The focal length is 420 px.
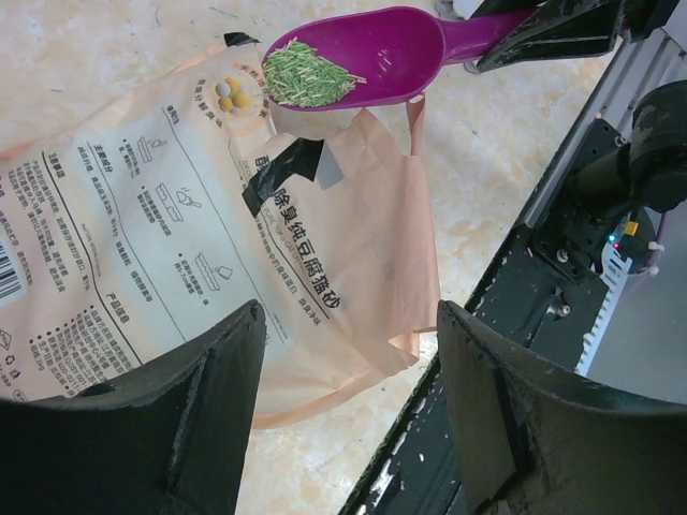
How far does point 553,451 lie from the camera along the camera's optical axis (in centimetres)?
6.2

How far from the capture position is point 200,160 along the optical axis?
0.794 feet

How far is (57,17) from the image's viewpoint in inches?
12.65

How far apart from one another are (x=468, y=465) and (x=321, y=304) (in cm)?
17.8

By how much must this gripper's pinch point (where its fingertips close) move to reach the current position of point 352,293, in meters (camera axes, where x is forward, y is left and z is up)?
(0.112, -0.001, -0.003)

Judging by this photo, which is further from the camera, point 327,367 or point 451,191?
point 451,191

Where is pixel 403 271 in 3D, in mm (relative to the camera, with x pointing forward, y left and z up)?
(233, -30, -8)

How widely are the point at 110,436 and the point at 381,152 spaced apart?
250 millimetres

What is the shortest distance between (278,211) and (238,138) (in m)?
0.052

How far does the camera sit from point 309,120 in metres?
0.367

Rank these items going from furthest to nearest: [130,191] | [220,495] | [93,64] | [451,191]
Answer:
[451,191] > [93,64] > [130,191] > [220,495]

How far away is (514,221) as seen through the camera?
1.362ft

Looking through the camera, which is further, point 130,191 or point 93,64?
point 93,64

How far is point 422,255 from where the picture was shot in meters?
0.230

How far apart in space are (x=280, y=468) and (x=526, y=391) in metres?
0.271

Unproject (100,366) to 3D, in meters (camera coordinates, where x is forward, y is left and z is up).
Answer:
(0.214, 0.128, -0.056)

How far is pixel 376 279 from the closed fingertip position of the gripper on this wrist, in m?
0.104

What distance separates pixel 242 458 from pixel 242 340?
34 mm

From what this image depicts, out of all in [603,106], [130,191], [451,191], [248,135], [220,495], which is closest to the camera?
[220,495]

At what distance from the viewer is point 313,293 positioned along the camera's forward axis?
279 mm

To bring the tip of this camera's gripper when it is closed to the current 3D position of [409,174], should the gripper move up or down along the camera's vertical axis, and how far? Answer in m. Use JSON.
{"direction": "up", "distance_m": 0.070}

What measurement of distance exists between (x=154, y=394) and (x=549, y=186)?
17.67 inches

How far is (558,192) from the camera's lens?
0.428 m

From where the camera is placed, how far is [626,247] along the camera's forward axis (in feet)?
1.478

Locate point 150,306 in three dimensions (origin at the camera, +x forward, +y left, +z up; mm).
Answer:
(227, 108, -26)

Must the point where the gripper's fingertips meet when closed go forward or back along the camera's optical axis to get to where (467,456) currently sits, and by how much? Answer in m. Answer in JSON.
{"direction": "back", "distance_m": 0.040}

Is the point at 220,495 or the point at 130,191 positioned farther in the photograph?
the point at 130,191
